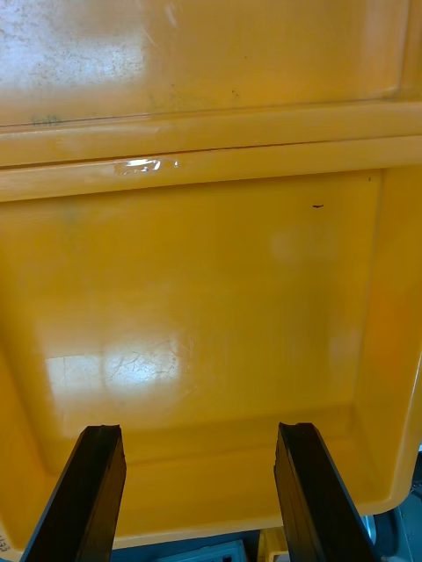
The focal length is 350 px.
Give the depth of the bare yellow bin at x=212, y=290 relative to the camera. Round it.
0.27 m.
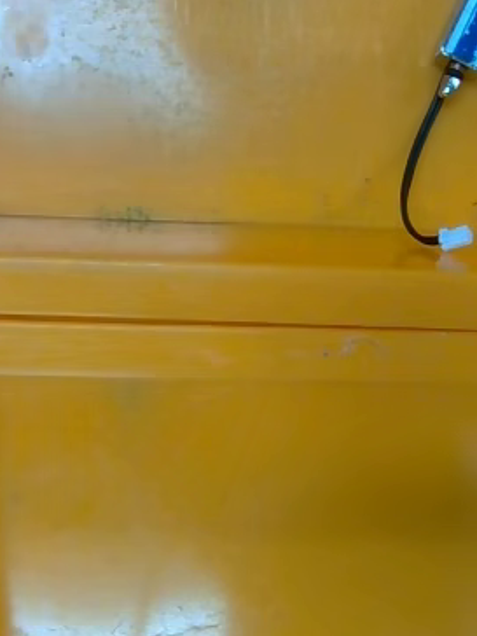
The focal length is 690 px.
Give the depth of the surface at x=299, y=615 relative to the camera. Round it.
0.27 m.
